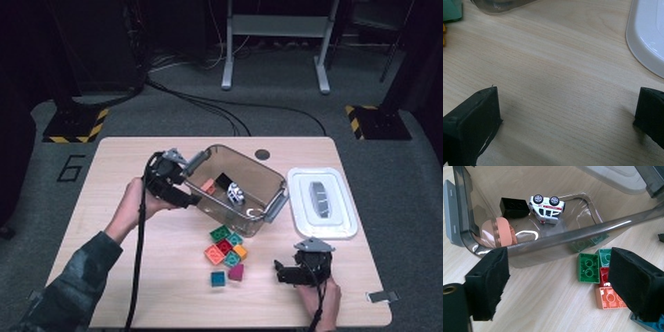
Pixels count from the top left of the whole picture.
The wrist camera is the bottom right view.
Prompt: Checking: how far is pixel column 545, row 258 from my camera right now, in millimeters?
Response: Looks like 237 mm.

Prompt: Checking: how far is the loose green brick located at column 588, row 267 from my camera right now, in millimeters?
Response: Looks like 250 mm.

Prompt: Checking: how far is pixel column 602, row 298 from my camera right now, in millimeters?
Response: Looks like 233 mm.

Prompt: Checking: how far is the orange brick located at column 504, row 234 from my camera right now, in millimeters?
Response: Looks like 245 mm.

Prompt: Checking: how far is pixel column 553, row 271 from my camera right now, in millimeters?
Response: Looks like 265 mm.

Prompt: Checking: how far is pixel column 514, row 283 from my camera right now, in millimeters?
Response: Looks like 252 mm.

